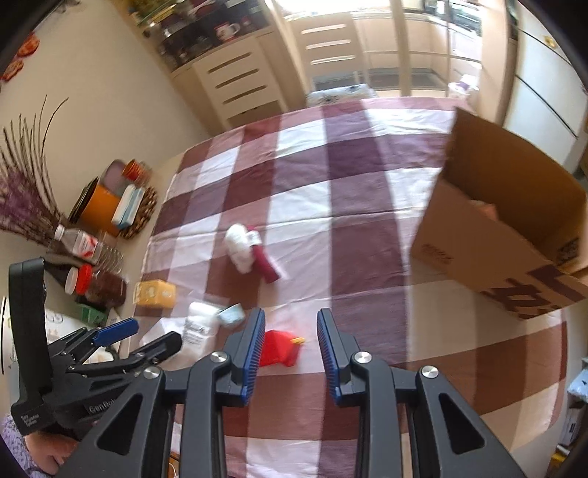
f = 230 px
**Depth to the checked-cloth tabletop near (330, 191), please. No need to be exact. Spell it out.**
Fifteen inches

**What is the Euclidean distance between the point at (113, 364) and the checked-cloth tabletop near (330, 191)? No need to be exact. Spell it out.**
Fifteen inches

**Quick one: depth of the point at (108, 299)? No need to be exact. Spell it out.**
Sixteen inches

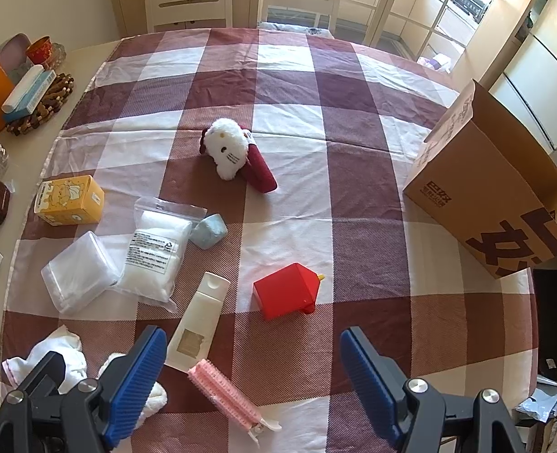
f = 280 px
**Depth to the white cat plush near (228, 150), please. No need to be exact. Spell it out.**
Twelve inches

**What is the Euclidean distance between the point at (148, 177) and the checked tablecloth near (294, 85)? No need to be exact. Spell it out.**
Eleven inches

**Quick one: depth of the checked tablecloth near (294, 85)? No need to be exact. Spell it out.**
Seventeen inches

